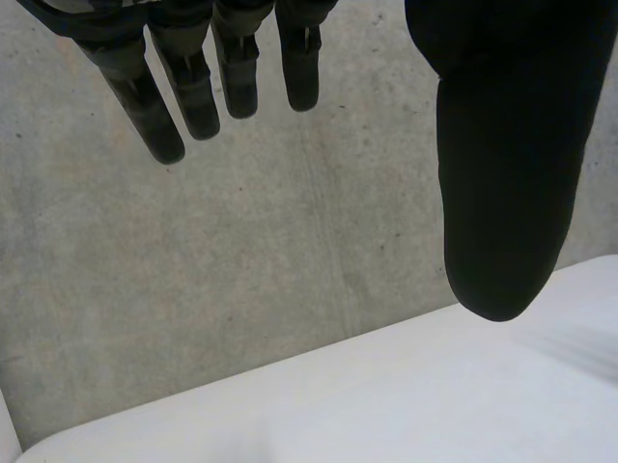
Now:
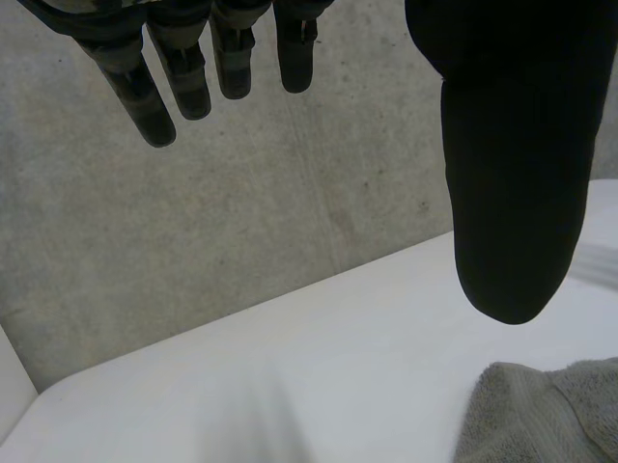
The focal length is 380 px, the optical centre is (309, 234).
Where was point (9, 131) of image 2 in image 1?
[34, 177]
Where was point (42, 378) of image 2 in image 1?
[30, 433]
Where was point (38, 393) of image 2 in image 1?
[22, 450]
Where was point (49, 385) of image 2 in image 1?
[36, 441]
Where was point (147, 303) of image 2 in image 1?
[148, 357]
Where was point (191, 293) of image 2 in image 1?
[195, 350]
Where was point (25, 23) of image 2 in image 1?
[65, 79]
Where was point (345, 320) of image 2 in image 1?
[355, 394]
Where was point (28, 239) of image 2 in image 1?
[37, 284]
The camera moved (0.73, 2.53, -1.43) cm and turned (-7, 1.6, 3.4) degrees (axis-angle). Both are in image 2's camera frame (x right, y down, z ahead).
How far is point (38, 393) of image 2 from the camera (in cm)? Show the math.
In image 1: (22, 450)
Lens distortion: small
Without the rotation = (22, 450) rotated by (7, -1.6, -3.4) degrees = (35, 412)
Parallax in y = 412 - 393 = 19 px
Pixels from centre = 412 - 234 = 178 px
Depth = (focal length × move down - pixels from centre × move ahead) / parallax = (380 × 2.53 - 178 × (-1.43)) / 19 = (961.4 - (-254.54)) / 19 = 1215.94 / 19 = 64.0 cm
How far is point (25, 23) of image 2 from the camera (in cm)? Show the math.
In image 1: (65, 79)
Lens distortion: small
Without the rotation = (65, 79) rotated by (7, -1.6, -3.4) degrees = (24, 35)
Parallax in y = 35 - 23 = 12 px
Pixels from centre = 35 - 234 = -199 px
Depth = (focal length × move down - pixels from centre × move ahead) / parallax = (380 × 2.53 - (-199) × (-1.43)) / 12 = (961.4 - 284.57) / 12 = 676.83 / 12 = 56.4 cm
